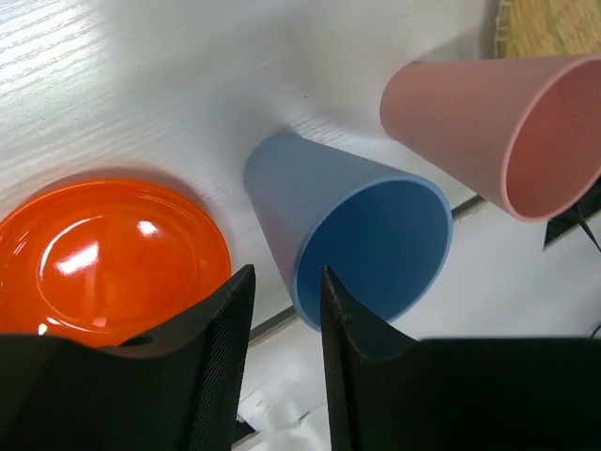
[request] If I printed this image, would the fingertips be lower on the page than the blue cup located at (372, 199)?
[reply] yes
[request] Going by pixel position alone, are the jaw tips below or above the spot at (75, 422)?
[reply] above
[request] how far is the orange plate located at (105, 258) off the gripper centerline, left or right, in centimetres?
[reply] left by 12.4 cm
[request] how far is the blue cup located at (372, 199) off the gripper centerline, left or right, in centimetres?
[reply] right by 4.6 cm
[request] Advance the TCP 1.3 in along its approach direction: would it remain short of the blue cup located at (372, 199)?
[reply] yes
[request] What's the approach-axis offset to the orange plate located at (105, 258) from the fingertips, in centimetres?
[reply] about 5.6 cm
